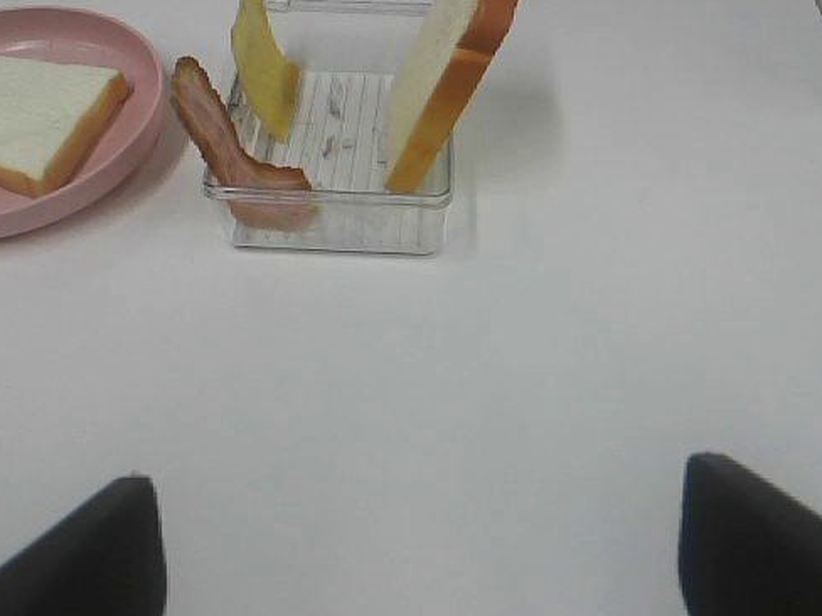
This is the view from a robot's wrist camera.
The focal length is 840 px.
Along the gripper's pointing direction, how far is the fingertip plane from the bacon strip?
13.6 in

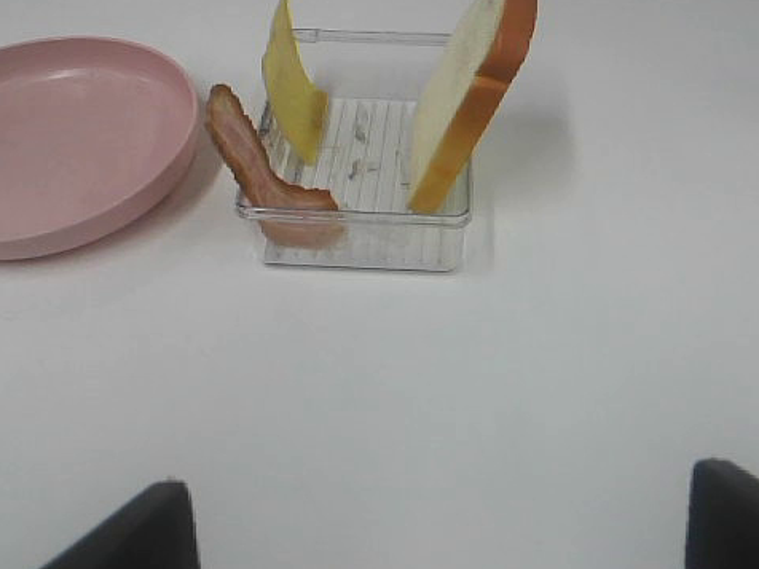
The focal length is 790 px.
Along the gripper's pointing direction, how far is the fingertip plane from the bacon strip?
13.7 in

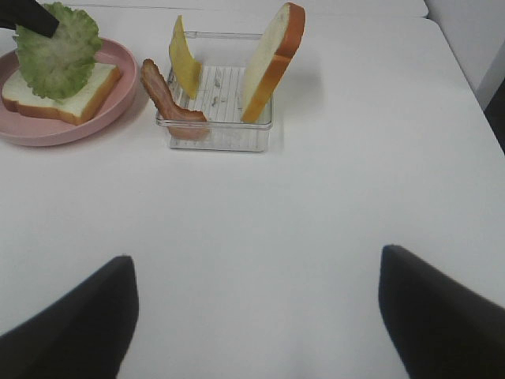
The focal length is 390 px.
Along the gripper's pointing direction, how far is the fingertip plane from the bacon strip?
13.6 in

